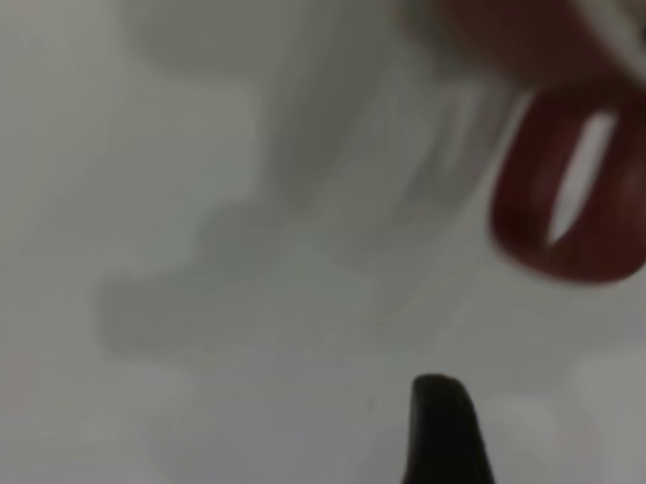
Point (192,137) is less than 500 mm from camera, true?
yes
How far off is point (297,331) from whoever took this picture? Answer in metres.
Somewhere near 0.229 m.
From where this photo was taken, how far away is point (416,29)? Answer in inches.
It's roughly 8.3 in from the lens.
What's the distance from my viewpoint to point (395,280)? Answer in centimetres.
Somewhere near 22.6 cm.
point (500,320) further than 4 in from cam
yes
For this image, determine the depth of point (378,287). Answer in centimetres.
The depth is 22.6 cm.
